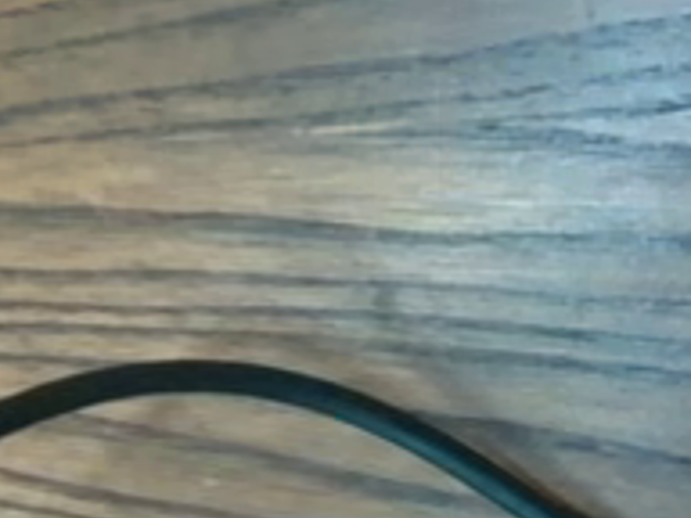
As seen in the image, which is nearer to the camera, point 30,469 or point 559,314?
point 559,314

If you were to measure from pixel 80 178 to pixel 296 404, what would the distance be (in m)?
0.05

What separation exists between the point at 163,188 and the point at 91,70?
21mm

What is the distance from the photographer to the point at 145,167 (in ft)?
0.54

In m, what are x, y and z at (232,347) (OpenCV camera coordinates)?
(-0.016, 0.012, 0.161)

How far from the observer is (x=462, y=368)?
0.15 meters

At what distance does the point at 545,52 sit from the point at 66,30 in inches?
2.62

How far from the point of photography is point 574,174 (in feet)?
0.48

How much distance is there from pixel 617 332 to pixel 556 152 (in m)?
0.02

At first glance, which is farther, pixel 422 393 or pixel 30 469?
pixel 30 469

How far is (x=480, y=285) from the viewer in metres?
0.15

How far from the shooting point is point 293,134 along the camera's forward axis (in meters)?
0.16

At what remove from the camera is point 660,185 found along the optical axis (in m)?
0.14

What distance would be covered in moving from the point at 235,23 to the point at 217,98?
0.39 inches

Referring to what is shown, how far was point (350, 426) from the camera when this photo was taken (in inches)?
6.10

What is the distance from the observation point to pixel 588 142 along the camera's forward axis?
0.474 ft

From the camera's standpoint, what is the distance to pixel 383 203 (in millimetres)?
153

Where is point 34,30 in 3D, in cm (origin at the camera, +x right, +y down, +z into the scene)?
(-4.6, -3.4, 17.0)

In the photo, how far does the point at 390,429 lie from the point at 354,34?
0.05 meters

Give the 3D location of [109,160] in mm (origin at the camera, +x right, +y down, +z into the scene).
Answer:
(-34, -14, 166)
